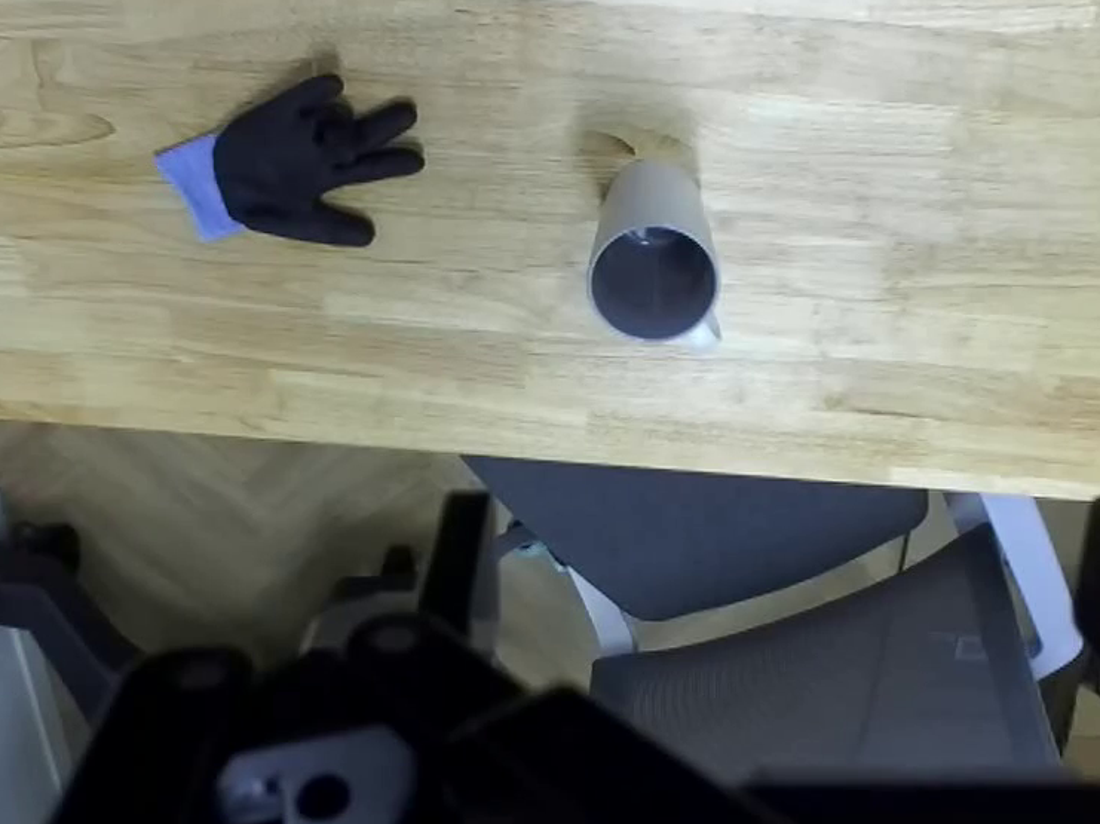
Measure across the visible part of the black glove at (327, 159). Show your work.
Physical size: about 13.3 cm
Opposite edges: (216, 136), (404, 176)
Size in pixels = sqrt((404 - 216)^2 + (176 - 136)^2) = 192 px
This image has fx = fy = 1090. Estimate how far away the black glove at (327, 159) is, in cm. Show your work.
Distance = focal length * physical size / size in pixels = 1090 * 13.3 / 192 = 75.5 cm
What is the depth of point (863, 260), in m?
0.807
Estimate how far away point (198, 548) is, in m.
1.957
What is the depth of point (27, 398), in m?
0.915
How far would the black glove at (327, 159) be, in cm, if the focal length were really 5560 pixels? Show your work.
Distance = focal length * physical size / size in pixels = 5560 * 13.3 / 192 = 385.1 cm
